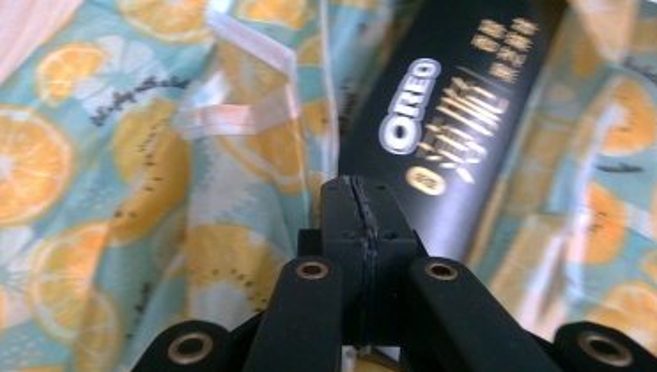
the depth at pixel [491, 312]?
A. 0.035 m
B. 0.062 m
B. 0.062 m
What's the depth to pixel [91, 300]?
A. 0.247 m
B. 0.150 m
B. 0.150 m
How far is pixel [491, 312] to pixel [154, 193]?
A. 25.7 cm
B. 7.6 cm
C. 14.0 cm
C. 14.0 cm
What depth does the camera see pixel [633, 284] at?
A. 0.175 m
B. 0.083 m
A. 0.175 m
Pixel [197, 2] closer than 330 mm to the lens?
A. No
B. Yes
B. Yes
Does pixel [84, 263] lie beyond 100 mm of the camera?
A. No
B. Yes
B. Yes
